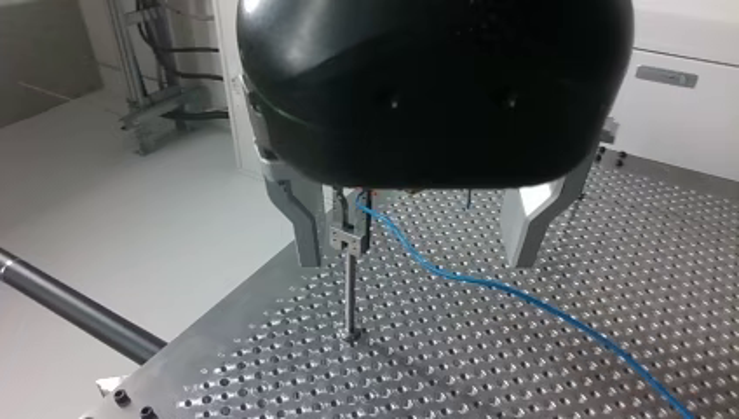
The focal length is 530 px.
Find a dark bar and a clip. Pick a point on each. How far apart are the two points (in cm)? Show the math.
Dark bar: at (79, 306), depth ≈ 55.1 cm
Clip: at (349, 240), depth ≈ 41.9 cm
Offset across the image ≈ 29.5 cm
Depth offset = 55.1 - 41.9 = 13.2 cm
Distance = √(offset across the image² + depth offset²) = √(29.5² + 13.2²) = 32.3 cm
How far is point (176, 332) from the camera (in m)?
1.411
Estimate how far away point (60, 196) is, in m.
1.897
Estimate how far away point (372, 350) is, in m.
0.480
